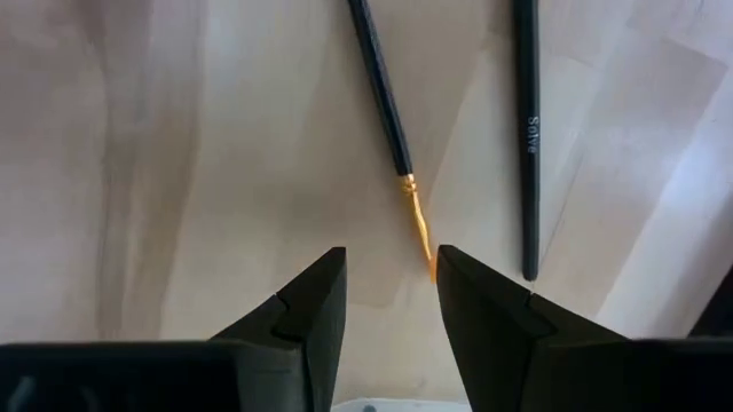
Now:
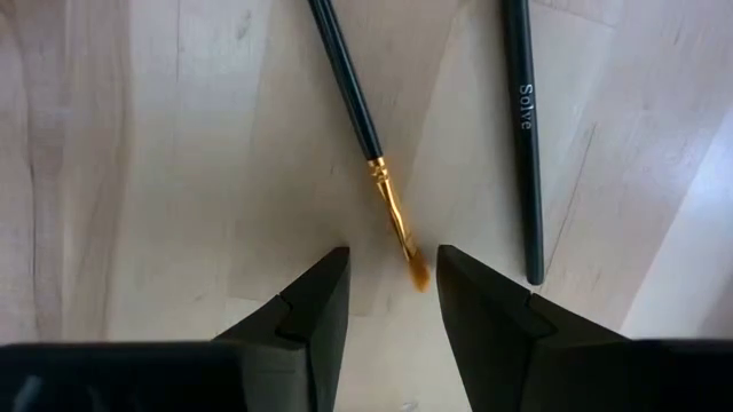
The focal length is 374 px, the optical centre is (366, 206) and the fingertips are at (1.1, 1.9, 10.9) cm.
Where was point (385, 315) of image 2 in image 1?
[404, 307]
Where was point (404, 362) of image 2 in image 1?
[417, 347]
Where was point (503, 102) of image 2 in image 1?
[513, 129]
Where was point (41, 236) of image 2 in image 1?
[110, 235]
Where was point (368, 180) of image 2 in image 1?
[399, 192]
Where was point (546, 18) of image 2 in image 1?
[551, 64]
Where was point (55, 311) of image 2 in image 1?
[116, 307]
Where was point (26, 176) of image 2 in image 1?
[101, 181]
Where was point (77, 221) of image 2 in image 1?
[142, 222]
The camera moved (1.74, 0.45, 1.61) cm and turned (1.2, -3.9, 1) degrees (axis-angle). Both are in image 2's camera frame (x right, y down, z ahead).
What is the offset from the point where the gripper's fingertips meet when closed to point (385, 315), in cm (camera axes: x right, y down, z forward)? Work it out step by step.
Same point in image 1: (404, 307)
Lens distortion: small
Corrected for the turn = (404, 307) rotated by (-1.2, 3.9, -1) degrees = (432, 316)
Shift in x = 432 - 385 = 47 px
Pixels from centre = 432 - 366 = 66 px
Depth = (focal length * move right - pixels from centre * move ahead) / shift = (374 * 1.74 - 66 * 1.61) / 47 = (650.76 - 106.26) / 47 = 544.5 / 47 = 11.6 cm
Right of the camera = (x - centre x) * depth / focal length = (385 - 366) * 11.6 / 374 = 0.6 cm
Down from the camera = (y - centre y) * depth / focal length = (315 - 206) * 11.6 / 374 = 3.4 cm
Offset = (right, down, depth) - fingertips = (0.6, 3.4, 11.6) - (1.1, 1.9, 10.9) = (-0.5, 1.5, 0.7) cm
Between the fingers? maybe
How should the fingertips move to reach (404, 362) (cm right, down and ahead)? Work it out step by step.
Same point in image 1: (417, 347)
Lens distortion: small
Corrected for the turn = (417, 347) rotated by (-1.2, 3.9, -1) degrees = (446, 357)
Shift in x = 446 - 404 = 42 px
Pixels from centre = 446 - 366 = 80 px
Depth = (focal length * move right - pixels from centre * move ahead) / shift = (374 * 1.74 - 80 * 1.61) / 42 = (650.76 - 128.8) / 42 = 521.96 / 42 = 12.4 cm
Right of the camera = (x - centre x) * depth / focal length = (404 - 366) * 12.4 / 374 = 1.3 cm
Down from the camera = (y - centre y) * depth / focal length = (362 - 206) * 12.4 / 374 = 5.2 cm
Offset = (right, down, depth) - fingertips = (1.3, 5.2, 12.4) - (1.1, 1.9, 10.9) = (0.2, 3.3, 1.5) cm
Between the fingers? no
